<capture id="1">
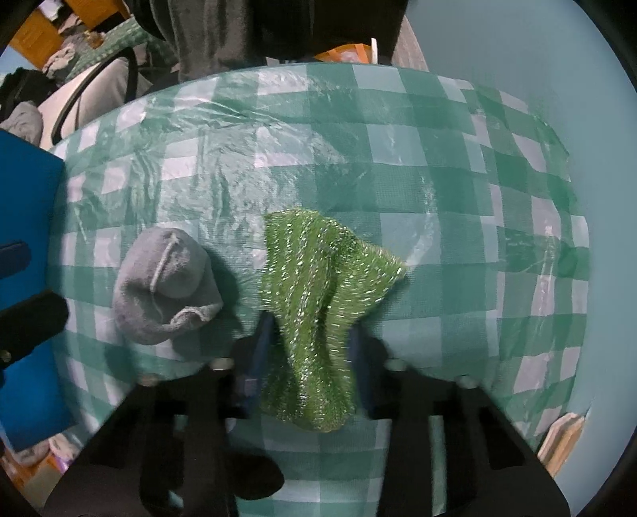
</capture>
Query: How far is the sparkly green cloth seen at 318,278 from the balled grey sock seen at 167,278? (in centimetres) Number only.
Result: 7.0
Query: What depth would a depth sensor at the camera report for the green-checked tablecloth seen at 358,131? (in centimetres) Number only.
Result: 13.4
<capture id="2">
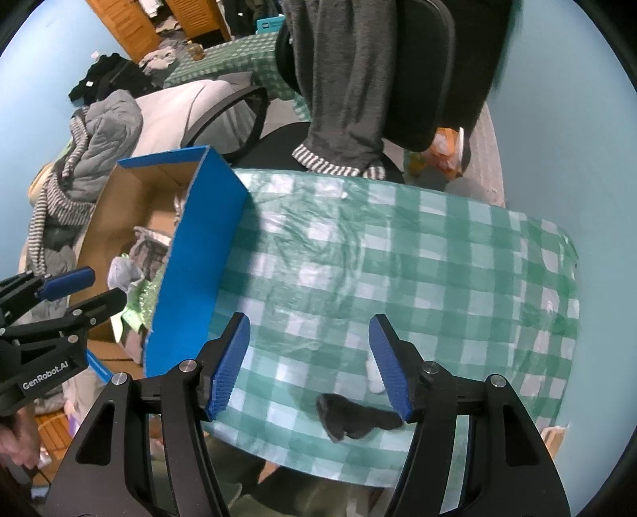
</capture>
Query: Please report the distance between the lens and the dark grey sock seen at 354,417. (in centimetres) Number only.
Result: 20.6
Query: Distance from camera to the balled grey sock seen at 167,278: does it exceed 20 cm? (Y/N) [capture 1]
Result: N
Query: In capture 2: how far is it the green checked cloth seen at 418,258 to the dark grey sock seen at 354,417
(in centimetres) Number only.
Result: 19.0
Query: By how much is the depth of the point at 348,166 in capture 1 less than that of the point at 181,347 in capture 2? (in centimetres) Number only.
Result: 10.5
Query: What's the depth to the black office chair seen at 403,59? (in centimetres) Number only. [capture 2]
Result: 32.0
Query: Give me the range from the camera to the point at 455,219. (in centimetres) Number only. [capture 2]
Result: 27.1
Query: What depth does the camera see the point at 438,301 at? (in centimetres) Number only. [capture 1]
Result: 12.3
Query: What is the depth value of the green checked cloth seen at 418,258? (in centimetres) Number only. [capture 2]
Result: 26.9
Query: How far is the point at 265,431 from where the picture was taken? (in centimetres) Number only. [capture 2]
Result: 24.4
